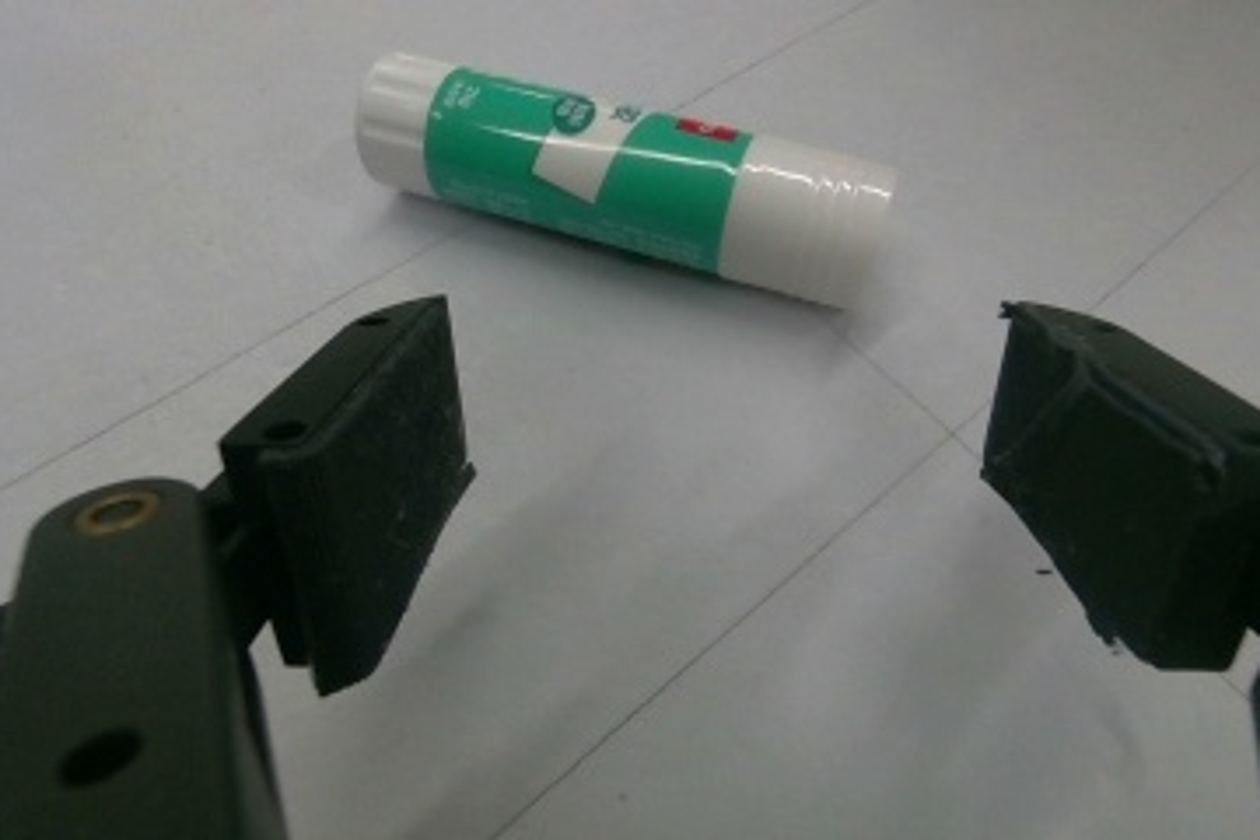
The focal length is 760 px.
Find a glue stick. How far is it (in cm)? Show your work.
Pixel: (743, 204)
Edges: (357, 110), (877, 240)
Size in the image = √((877 - 357)² + (240 - 110)²) = 536 px
Actual size ≈ 9.6 cm
Distance from the camera = focal length × actual size / size in the image = 760 × 9.6 / 536 = 13.6 cm
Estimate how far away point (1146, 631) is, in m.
0.08
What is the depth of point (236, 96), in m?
0.17
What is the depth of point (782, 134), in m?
0.16
